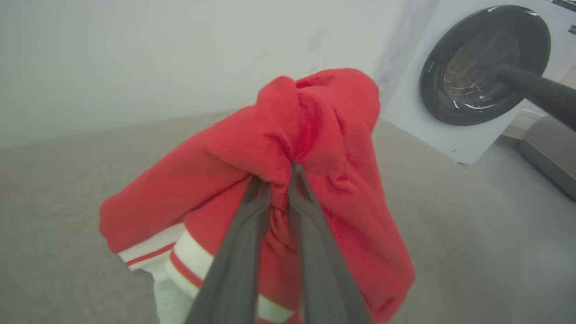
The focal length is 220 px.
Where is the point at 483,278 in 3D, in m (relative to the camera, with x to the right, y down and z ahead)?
(0.240, 0.143, 0.265)

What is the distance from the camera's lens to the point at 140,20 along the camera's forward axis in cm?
37.3

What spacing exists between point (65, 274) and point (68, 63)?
374 mm

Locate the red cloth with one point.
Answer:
(297, 134)

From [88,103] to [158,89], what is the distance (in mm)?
127

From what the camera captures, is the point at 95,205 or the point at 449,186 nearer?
the point at 95,205

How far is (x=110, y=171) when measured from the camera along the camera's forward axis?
26.1 cm

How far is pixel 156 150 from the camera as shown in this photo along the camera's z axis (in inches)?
12.31

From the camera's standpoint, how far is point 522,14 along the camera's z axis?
2.013ft

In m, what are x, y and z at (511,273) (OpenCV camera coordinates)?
(0.290, 0.145, 0.276)

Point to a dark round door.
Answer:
(480, 66)

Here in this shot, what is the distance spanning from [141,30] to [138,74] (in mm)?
83

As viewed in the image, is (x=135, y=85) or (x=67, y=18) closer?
(x=67, y=18)

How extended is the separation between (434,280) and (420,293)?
32mm

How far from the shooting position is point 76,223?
0.20 m

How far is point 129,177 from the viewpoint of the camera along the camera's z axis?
0.839ft

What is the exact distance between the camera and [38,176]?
0.23m

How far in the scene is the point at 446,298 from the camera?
0.23 meters

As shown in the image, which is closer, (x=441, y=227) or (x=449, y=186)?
(x=441, y=227)
